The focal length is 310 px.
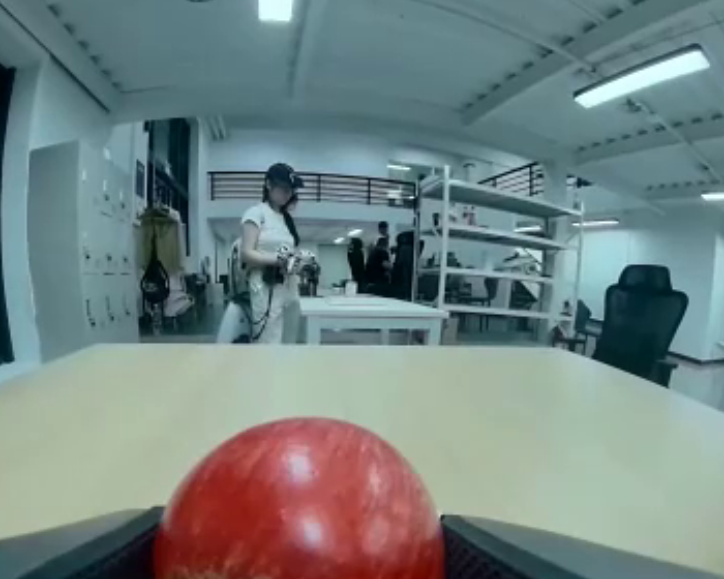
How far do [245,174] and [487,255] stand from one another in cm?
434.7

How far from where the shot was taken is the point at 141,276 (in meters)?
2.87

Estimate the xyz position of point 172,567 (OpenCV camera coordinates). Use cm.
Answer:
(-4.2, 6.2, 4.4)

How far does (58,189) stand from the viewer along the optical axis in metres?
1.40

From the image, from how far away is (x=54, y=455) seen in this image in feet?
0.45

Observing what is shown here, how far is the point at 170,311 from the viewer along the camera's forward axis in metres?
3.02

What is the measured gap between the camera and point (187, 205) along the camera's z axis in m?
5.22

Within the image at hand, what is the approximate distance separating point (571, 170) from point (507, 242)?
5.752 feet

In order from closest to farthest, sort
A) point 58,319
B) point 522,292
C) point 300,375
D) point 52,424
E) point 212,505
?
point 212,505
point 52,424
point 300,375
point 58,319
point 522,292

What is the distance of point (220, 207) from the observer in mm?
5397

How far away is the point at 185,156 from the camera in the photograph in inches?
200.68

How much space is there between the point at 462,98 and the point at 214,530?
3882 mm

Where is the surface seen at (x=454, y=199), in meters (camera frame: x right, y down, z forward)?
(0.985, -0.972, 3.397)

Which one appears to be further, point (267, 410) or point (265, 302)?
point (265, 302)

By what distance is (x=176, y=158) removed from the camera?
5063 millimetres

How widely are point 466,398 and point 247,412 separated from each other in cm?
23.1

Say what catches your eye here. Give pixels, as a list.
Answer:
- apple [298,559]

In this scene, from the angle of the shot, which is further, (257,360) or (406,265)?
(406,265)
